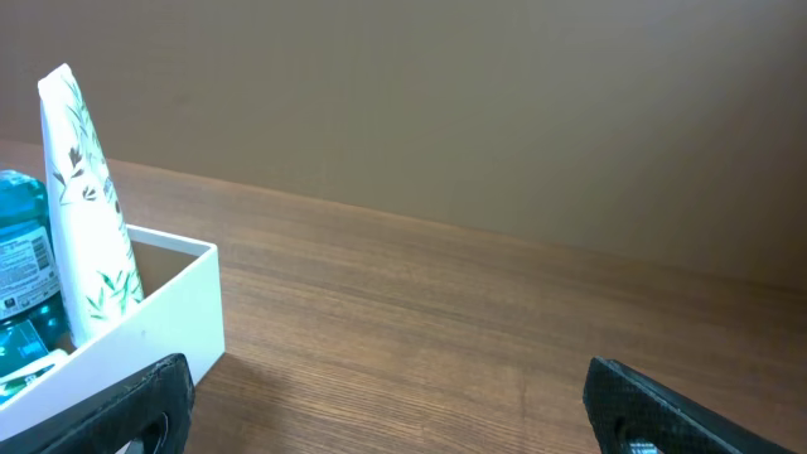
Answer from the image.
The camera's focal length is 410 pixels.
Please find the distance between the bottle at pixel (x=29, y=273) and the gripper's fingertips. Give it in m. 0.328
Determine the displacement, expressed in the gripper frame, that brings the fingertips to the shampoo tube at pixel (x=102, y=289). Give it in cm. left 19.3, down 7.6 and forward 14.9
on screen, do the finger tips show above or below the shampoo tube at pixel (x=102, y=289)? Below
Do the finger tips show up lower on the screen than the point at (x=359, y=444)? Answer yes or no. No
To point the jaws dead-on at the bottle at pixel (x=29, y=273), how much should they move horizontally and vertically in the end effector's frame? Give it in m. left 0.265 and down 0.080
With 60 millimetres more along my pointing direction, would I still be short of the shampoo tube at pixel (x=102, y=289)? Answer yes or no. Yes
